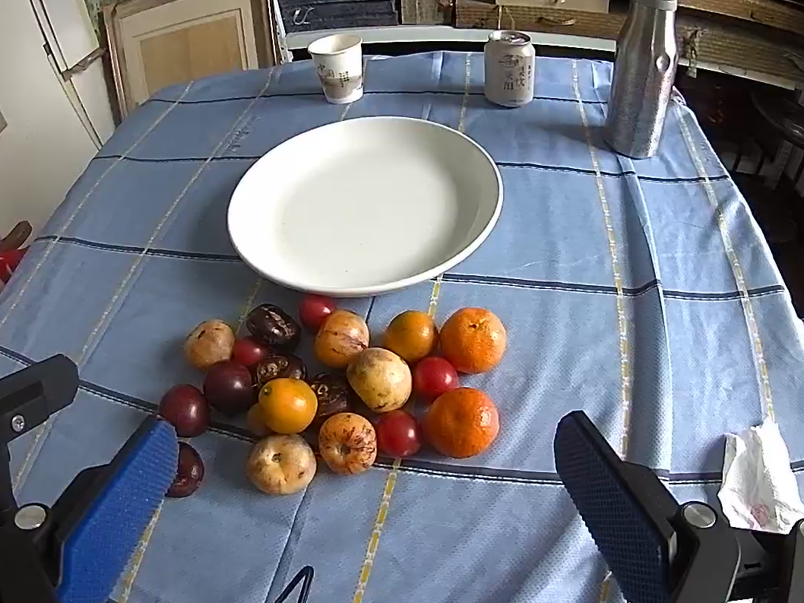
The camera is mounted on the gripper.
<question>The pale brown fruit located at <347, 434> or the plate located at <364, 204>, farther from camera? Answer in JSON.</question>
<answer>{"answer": "plate"}</answer>
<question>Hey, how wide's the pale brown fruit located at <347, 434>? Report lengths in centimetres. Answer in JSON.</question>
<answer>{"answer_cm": 3.6}</answer>
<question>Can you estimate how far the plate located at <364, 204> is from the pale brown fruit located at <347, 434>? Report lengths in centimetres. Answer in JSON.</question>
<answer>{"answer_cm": 24.3}</answer>
